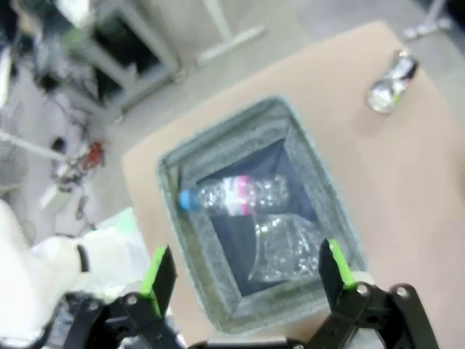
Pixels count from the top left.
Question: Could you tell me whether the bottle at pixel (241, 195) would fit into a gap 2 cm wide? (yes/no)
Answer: No

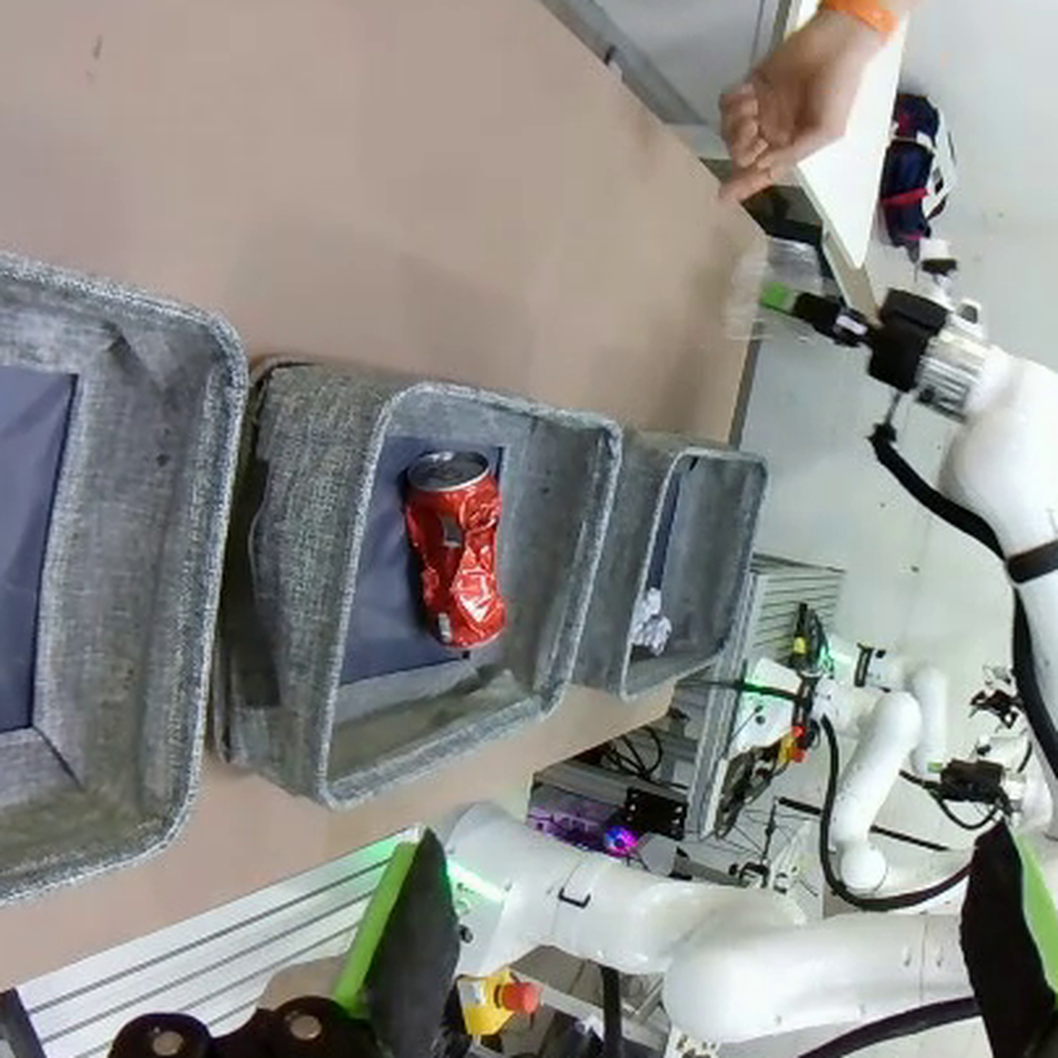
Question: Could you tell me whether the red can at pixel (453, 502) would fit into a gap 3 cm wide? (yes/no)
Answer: No

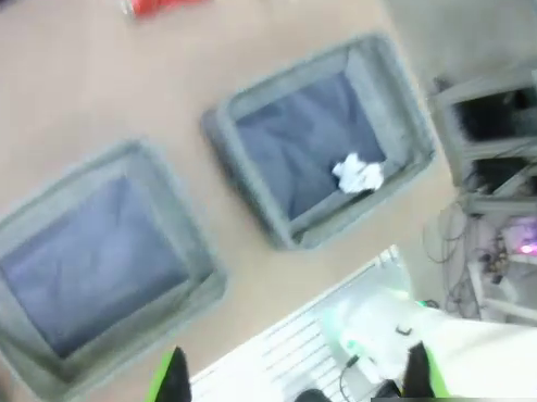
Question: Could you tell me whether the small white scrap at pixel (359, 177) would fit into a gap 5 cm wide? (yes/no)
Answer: No

